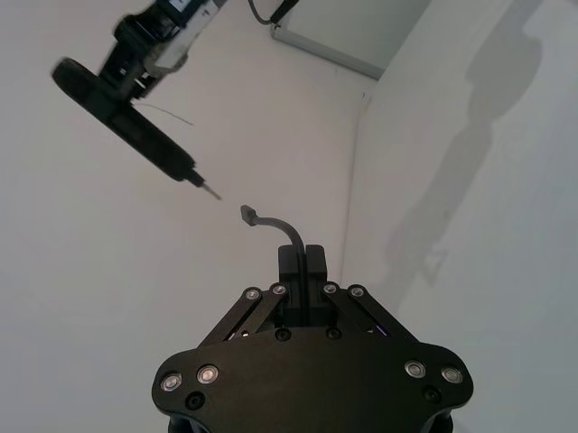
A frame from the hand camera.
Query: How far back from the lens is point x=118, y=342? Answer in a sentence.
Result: Its depth is about 49.5 cm.
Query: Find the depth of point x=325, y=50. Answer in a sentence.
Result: The depth is 100.9 cm.
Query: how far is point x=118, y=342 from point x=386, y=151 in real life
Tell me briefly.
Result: Around 58.2 cm.
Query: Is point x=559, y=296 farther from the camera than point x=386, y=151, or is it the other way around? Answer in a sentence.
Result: The farther one is point x=386, y=151.
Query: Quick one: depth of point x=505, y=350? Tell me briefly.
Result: 30.1 cm from the camera.
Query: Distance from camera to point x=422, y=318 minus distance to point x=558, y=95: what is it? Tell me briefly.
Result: Estimated 6.5 cm.
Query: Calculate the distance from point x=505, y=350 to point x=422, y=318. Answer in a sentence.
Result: It's about 11.8 cm.
